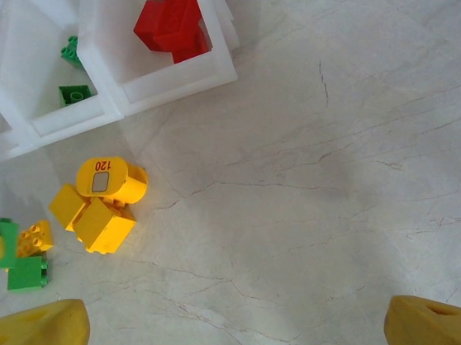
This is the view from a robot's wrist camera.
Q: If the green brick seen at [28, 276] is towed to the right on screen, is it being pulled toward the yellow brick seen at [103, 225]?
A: yes
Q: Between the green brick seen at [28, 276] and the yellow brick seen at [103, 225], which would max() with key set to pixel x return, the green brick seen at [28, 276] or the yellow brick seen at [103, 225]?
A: the yellow brick
